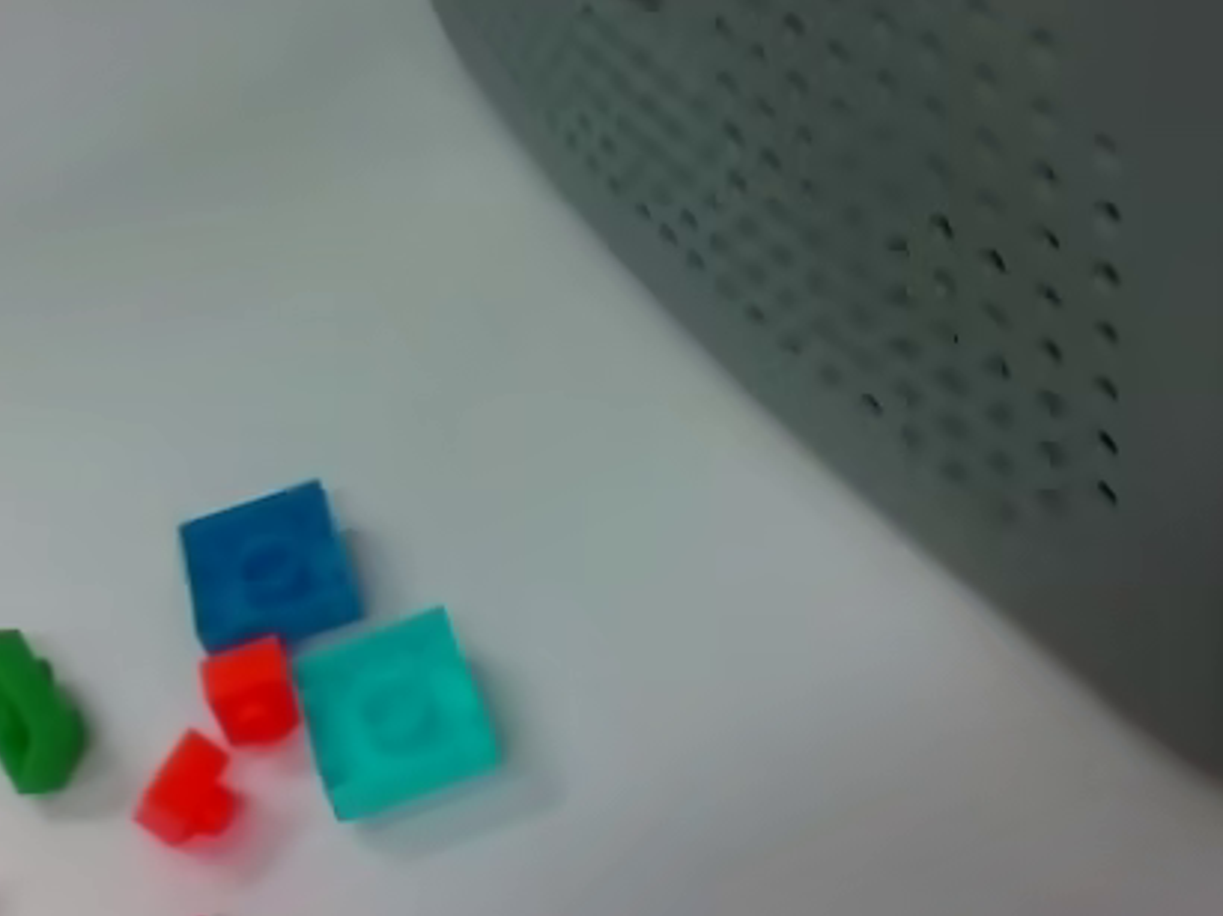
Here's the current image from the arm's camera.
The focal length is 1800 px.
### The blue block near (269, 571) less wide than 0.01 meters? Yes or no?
No.

